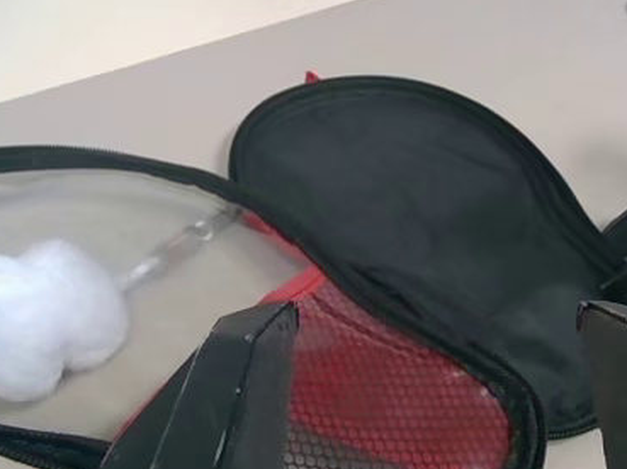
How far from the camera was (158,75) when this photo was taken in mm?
483

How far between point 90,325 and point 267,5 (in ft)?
1.36

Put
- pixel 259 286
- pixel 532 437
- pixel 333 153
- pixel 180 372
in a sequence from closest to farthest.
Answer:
pixel 180 372
pixel 532 437
pixel 259 286
pixel 333 153

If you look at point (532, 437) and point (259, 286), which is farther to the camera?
point (259, 286)

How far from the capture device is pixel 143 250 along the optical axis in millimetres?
331

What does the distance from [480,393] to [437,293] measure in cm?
6.2

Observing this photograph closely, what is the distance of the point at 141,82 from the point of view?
1.557 ft

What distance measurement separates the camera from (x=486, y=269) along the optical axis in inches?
12.30

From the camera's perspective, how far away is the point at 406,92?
0.45 metres

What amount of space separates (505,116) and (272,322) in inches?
15.70

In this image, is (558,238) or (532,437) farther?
(558,238)

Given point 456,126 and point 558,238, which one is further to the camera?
point 456,126

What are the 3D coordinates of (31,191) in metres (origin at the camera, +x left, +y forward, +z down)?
(0.146, 0.365, -0.022)

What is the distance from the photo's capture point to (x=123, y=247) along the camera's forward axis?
33.3 cm

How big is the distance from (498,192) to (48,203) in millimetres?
238

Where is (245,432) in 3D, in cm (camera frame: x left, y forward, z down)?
(0.7, 6.9, 2.1)

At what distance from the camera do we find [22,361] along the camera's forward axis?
24.3 centimetres

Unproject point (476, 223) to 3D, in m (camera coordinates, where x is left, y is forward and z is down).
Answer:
(-0.085, 0.347, -0.006)

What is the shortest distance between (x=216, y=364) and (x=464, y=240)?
27.2 cm

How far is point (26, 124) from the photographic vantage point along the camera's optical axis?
42.2 centimetres

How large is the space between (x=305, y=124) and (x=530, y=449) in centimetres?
25.3

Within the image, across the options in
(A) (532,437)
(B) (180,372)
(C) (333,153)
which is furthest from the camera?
(C) (333,153)

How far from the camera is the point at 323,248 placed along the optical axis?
304 millimetres
